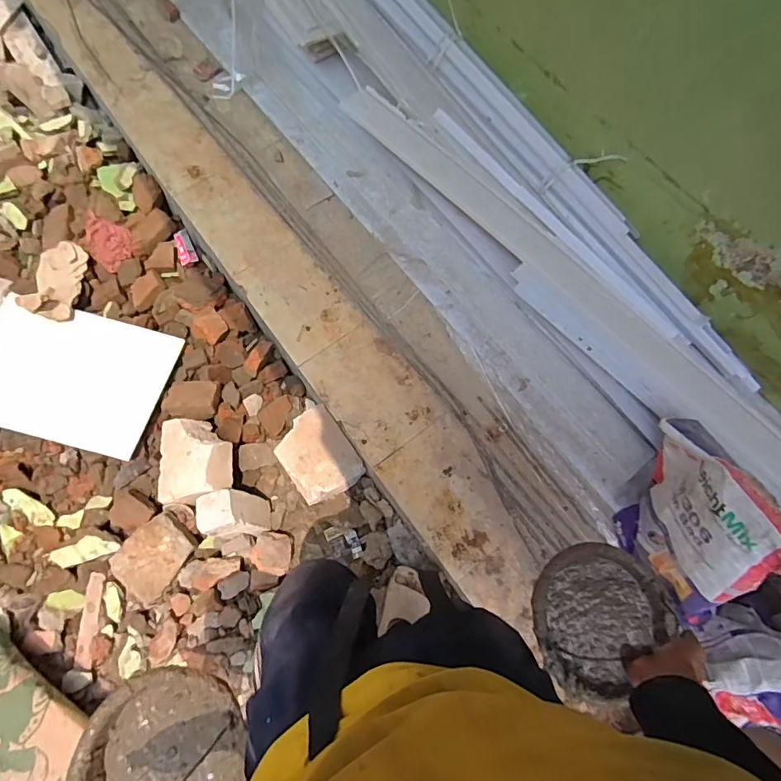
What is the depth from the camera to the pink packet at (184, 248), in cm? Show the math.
Opposite edges: (175, 232), (192, 265)
Physical size across the view ≈ 13.1 cm
Apparent size = √((192 - 175)² + (265 - 232)²) = 37 px
Focal length ≈ 460 px
Depth = focal length × physical size / apparent size = 460 × 13.1 / 37 = 162.9 cm
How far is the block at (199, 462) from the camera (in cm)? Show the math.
Opposite edges: (190, 419), (190, 505)
Physical size across the view ≈ 25.0 cm
Apparent size = 505 - 419 = 86 px
Depth = focal length × physical size / apparent size = 460 × 25.0 / 86 = 133.7 cm
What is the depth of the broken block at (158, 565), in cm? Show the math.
Opposite edges: (185, 528), (126, 595)
Physical size across the view ≈ 24.5 cm
Apparent size = √((185 - 126)² + (595 - 528)²) = 89 px
Depth = focal length × physical size / apparent size = 460 × 24.5 / 89 = 126.6 cm
